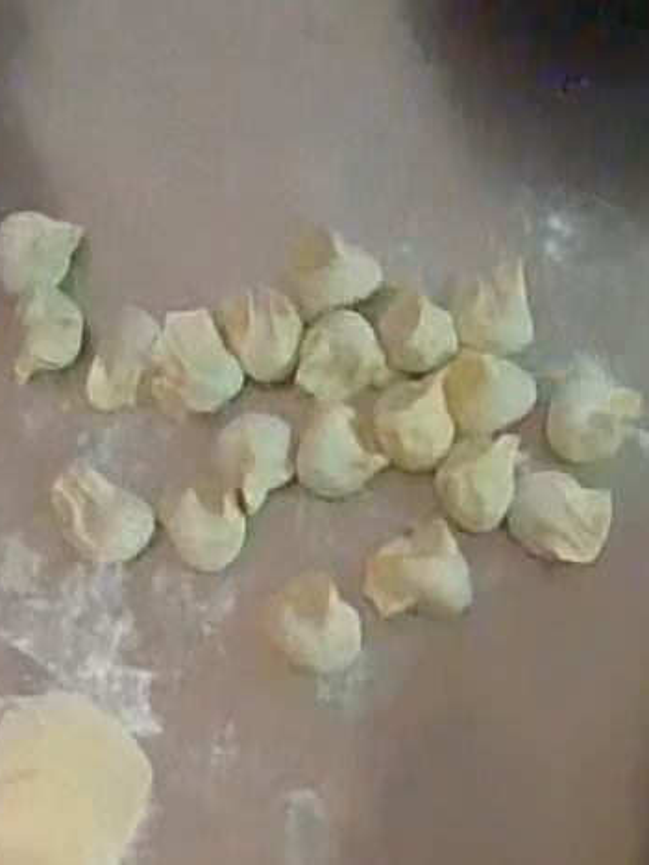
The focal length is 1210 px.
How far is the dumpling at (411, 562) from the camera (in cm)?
46.9
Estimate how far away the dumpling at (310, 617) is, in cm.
46.7
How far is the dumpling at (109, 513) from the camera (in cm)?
48.7
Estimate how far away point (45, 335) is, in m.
0.49
